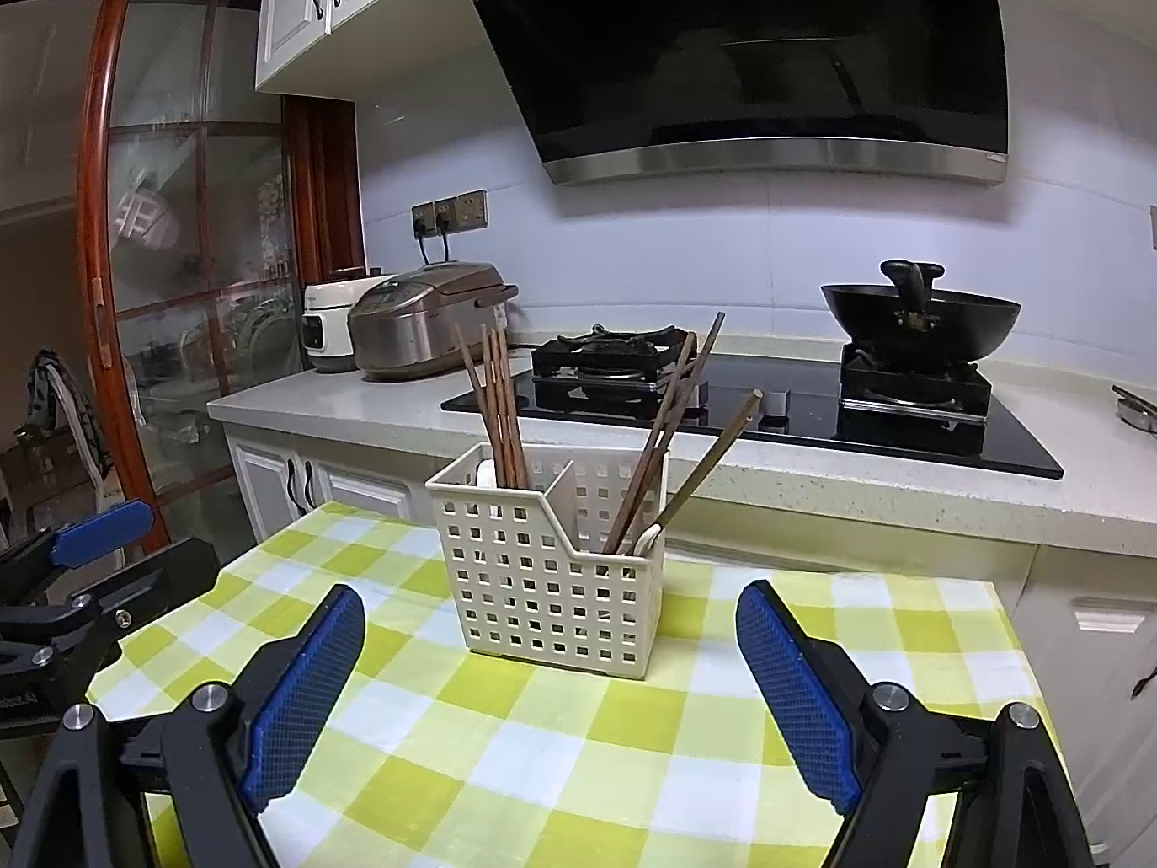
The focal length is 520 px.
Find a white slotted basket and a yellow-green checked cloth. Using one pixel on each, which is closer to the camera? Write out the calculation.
White slotted basket: pixel (530, 583), depth: about 33.9 cm
Yellow-green checked cloth: pixel (484, 823), depth: about 23.8 cm
Comparison: 23.8 < 33.9
Closer: yellow-green checked cloth
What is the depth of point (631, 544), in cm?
37.2
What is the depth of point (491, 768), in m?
0.278
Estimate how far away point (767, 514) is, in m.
0.462
